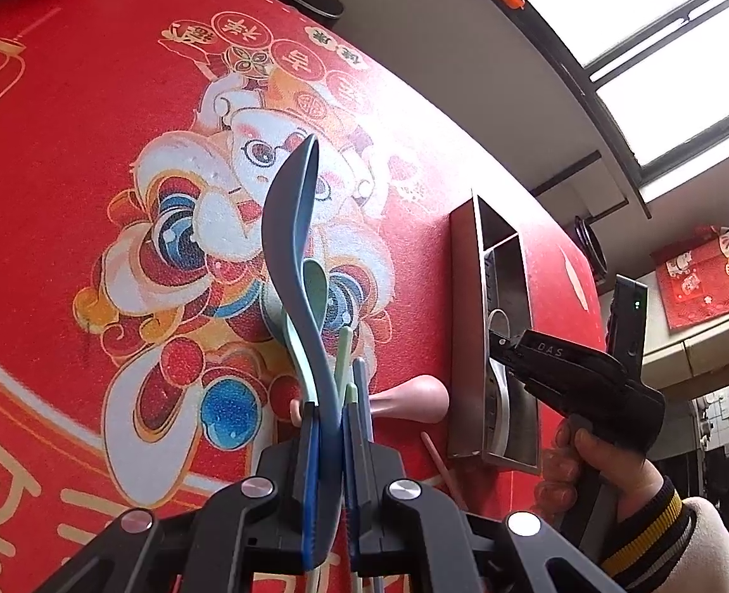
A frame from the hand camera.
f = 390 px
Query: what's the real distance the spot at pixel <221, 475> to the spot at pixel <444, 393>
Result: The spot at pixel <444, 393> lies at a distance from the spot at pixel <221, 475> of about 6.7 in.
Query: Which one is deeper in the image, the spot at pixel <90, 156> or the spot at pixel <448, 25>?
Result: Of the spot at pixel <448, 25> and the spot at pixel <90, 156>, the more remote from the camera is the spot at pixel <448, 25>.
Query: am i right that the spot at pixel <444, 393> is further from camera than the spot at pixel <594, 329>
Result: no
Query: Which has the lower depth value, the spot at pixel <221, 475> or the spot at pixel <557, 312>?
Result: The nearer to the camera, of the spot at pixel <221, 475> and the spot at pixel <557, 312>, is the spot at pixel <221, 475>.
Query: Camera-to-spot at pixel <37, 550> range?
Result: Relative to the camera, the spot at pixel <37, 550> sits at a depth of 3.9 in.
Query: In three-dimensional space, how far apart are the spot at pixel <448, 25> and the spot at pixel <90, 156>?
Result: The direct distance between the spot at pixel <448, 25> and the spot at pixel <90, 156> works out to 46.8 in.
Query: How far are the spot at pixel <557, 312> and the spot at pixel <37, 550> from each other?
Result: The estimated distance from the spot at pixel <37, 550> to the spot at pixel <557, 312> is 25.0 in.
